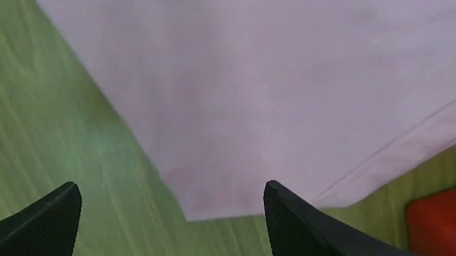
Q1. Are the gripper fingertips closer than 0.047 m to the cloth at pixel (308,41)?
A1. no

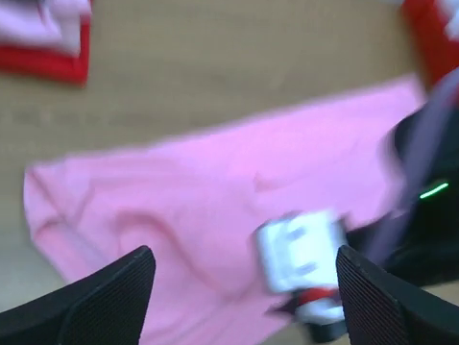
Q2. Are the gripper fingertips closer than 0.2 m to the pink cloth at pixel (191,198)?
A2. no

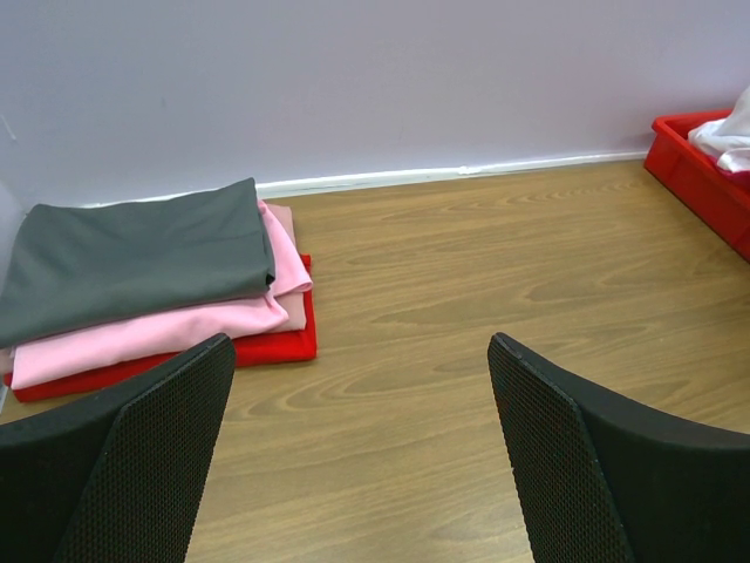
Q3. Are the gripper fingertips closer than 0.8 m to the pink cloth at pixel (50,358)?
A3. yes

